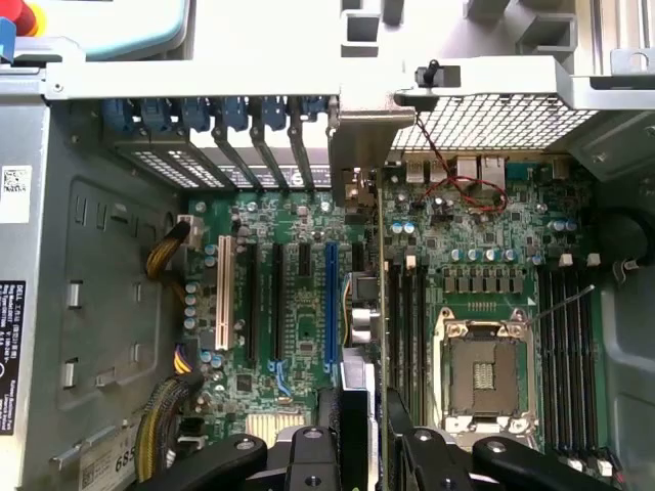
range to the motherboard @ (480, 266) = 31.3 cm
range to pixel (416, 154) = 29.5 cm
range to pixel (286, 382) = 30.9 cm
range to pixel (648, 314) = 26.4 cm
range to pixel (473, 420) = 29.9 cm
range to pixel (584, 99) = 18.5 cm
